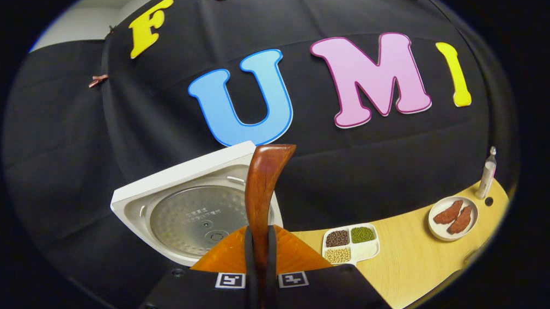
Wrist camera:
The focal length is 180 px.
(1) What distance separates the point at (163,122) from the camera?
[A] 212 centimeters
[B] 78 centimeters
[C] 47 centimeters
[D] 128 centimeters
Solution: C
(2) how far away is the point at (156,123) from the camera in this shot
[A] 47 centimeters
[B] 26 centimeters
Solution: A
(3) camera to the point at (342,233) distance pls
[A] 45 centimeters
[B] 15 centimeters
[C] 26 centimeters
Solution: A
(4) what depth is the point at (232,211) at
[A] 35 centimeters
[B] 51 centimeters
[C] 24 centimeters
Solution: C
(5) From the camera, how far is the point at (346,143)?
[A] 50 centimeters
[B] 35 centimeters
Solution: A
(6) What's the distance to the point at (123,79) from the camera position?
[A] 24 centimeters
[B] 39 centimeters
[C] 64 centimeters
[D] 104 centimeters
Solution: B
